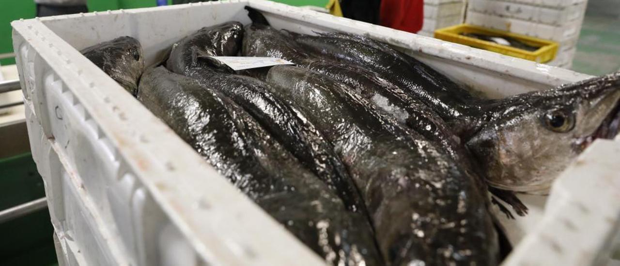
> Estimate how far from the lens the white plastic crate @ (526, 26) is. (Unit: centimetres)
288.6cm.
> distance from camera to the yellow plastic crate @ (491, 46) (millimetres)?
2393mm.
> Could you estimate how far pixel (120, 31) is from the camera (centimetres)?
176.1cm.
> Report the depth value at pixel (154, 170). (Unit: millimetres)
959mm.
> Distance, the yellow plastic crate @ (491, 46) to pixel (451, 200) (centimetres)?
154.1cm.
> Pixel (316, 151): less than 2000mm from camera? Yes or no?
Yes.
